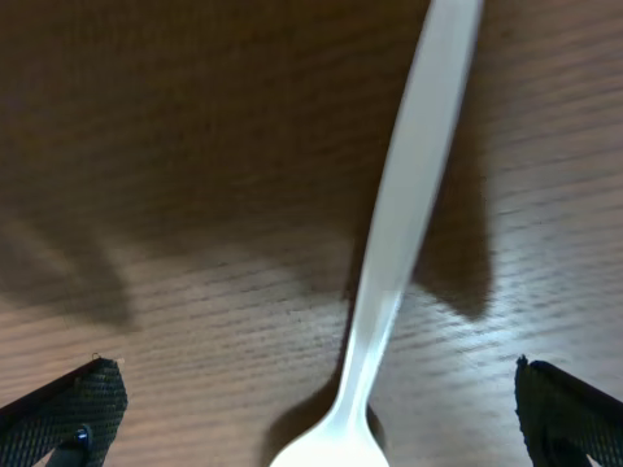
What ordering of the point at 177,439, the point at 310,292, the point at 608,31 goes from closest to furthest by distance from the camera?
the point at 608,31
the point at 310,292
the point at 177,439

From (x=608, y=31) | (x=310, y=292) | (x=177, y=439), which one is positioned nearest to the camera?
(x=608, y=31)

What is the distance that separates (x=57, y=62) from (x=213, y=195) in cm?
4.0

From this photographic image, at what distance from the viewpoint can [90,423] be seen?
0.084 meters

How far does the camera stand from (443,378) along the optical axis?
0.381ft

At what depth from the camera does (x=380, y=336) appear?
108mm

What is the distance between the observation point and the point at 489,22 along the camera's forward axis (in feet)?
0.261

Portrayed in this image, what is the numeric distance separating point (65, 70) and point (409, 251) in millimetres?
82

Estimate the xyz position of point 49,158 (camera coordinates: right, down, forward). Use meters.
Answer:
(-0.057, -0.016, 0.091)

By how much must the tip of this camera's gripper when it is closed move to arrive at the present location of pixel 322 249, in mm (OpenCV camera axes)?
(3, -30, 5)

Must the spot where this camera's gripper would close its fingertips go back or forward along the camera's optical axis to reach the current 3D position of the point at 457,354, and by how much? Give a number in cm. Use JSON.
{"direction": "forward", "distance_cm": 1.8}

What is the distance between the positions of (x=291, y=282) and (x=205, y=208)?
0.027 meters

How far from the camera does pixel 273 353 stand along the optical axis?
11.3 cm

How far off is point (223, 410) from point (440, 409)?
6.3 centimetres

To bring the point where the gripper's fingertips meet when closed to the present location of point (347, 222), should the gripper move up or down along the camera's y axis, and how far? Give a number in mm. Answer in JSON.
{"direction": "up", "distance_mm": 36}

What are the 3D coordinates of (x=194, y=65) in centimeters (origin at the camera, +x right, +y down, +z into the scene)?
(-2.3, -3.3, 8.3)

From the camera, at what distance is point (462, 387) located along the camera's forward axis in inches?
4.62

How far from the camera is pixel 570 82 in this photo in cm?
8.4

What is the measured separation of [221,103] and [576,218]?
8.4 cm

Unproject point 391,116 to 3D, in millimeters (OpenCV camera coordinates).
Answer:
(16, -24, 87)

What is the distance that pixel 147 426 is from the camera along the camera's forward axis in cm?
12.5

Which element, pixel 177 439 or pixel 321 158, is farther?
pixel 177 439

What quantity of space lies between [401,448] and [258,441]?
4.4 centimetres

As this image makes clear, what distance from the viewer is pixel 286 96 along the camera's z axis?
85mm

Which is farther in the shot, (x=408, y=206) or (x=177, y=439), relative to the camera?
(x=177, y=439)

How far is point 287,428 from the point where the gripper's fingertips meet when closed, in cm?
3.8
